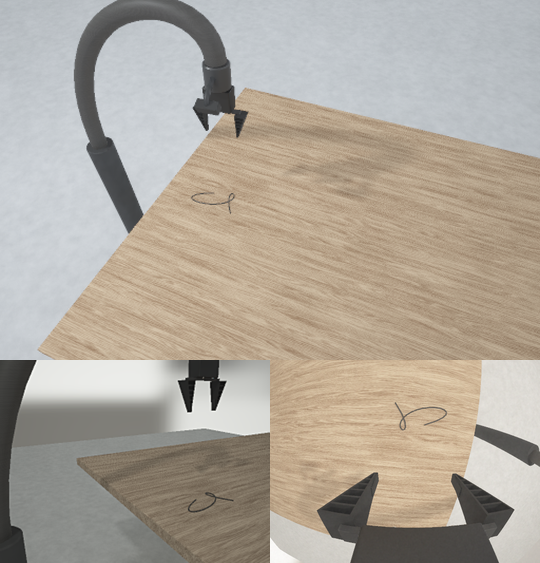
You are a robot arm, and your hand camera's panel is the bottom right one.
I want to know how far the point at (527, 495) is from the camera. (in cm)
approx. 135.9 cm

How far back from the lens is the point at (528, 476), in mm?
approx. 1235 mm

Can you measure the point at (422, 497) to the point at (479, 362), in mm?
approx. 467 mm

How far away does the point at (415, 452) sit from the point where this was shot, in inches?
approx. 14.7 in

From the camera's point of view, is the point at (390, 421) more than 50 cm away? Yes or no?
no

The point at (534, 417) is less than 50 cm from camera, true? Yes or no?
no

